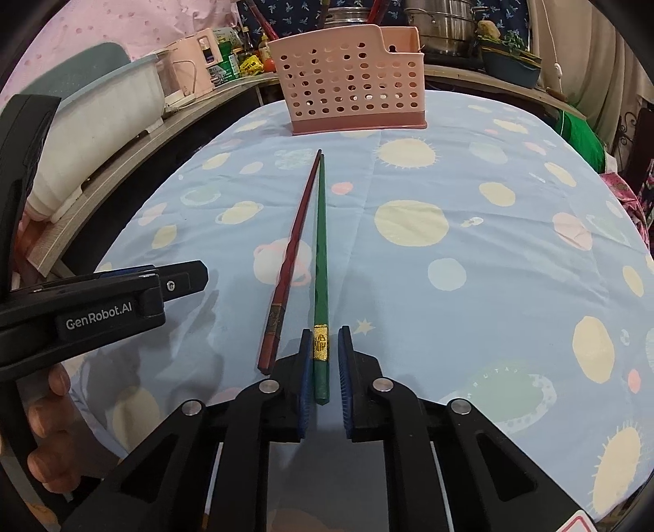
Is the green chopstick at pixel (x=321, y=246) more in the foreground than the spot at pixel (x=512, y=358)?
nope
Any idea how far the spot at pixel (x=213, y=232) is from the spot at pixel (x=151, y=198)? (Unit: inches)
Close to 7.9 inches.
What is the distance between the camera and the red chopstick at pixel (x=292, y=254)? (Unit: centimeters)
16.8 centimeters, roughly.
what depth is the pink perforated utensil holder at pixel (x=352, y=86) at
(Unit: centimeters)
Close to 24.4 centimeters.
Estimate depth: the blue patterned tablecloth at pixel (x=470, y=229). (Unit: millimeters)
It's 157 millimeters away.
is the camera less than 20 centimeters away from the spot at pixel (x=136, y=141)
nope
